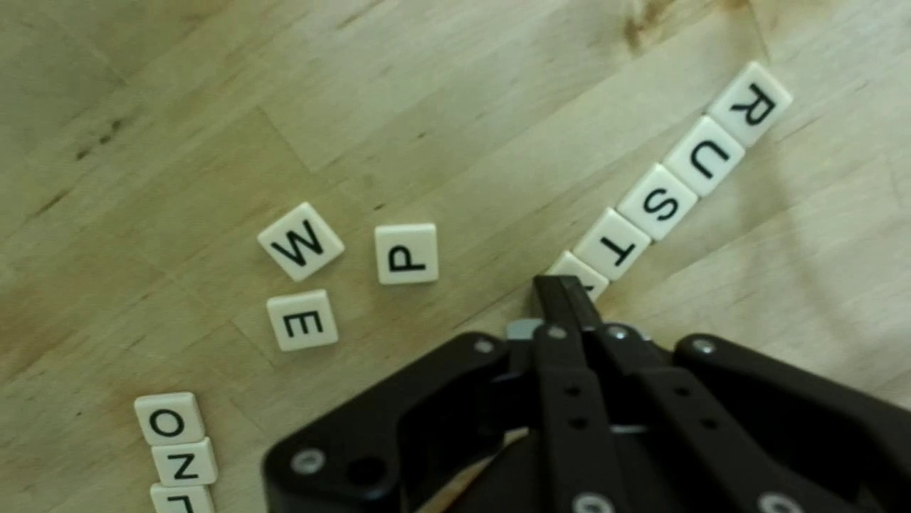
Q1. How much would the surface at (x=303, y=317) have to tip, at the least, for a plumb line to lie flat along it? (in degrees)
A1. 89

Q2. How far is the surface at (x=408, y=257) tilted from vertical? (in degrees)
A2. 88

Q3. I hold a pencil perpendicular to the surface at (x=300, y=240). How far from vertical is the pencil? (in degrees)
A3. 0

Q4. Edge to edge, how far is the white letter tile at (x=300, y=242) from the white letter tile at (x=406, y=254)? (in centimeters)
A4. 1

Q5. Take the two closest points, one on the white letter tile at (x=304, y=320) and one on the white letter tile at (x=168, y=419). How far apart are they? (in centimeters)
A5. 4

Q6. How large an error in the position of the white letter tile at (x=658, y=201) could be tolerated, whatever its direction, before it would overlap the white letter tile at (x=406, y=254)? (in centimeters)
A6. 6

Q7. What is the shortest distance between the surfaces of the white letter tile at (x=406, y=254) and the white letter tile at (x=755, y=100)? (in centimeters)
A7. 9

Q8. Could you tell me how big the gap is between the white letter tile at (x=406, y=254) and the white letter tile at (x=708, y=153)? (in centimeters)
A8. 7

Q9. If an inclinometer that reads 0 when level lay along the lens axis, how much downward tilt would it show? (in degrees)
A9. 66

